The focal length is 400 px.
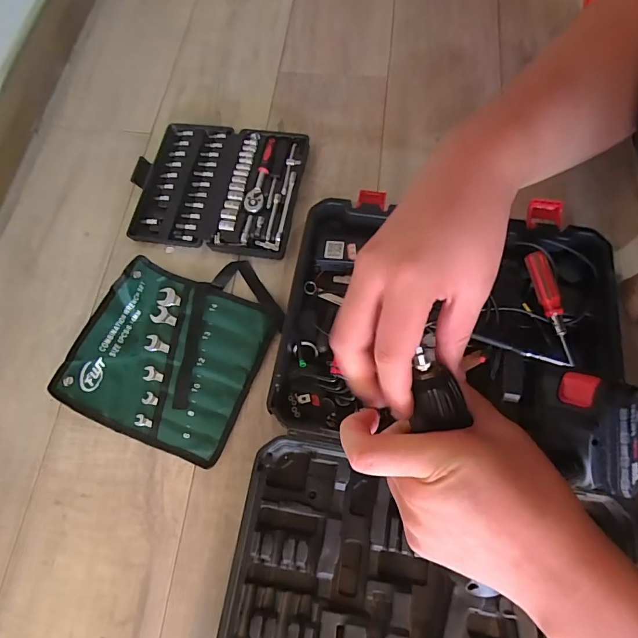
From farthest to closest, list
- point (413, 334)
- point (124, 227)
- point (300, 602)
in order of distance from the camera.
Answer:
point (124, 227)
point (300, 602)
point (413, 334)

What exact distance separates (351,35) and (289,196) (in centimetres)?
35.1

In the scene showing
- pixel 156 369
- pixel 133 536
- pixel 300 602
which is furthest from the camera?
pixel 156 369

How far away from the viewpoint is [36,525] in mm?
501

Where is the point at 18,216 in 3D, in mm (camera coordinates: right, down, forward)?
(-494, -168, 661)

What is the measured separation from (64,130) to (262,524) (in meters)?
0.744

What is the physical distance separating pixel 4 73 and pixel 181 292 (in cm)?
51.9

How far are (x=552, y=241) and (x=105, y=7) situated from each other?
103.6 centimetres

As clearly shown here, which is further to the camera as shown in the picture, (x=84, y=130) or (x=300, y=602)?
(x=84, y=130)

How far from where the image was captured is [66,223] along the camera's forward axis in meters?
0.665

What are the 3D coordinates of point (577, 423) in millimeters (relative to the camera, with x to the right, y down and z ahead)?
(219, 88, 340)

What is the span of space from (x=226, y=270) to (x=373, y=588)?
448mm

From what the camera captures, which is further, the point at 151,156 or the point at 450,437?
the point at 151,156

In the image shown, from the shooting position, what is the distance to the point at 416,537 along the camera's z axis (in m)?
0.231

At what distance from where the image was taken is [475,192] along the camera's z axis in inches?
9.18

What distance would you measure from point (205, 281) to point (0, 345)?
1.009 feet

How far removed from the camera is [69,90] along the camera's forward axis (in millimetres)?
734

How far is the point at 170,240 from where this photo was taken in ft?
2.031

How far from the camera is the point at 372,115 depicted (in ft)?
2.298

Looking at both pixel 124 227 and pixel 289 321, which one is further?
pixel 124 227

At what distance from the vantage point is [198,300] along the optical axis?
1.923 ft

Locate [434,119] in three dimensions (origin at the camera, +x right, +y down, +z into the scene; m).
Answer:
(0.191, -0.331, 0.669)

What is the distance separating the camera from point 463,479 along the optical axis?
0.212m
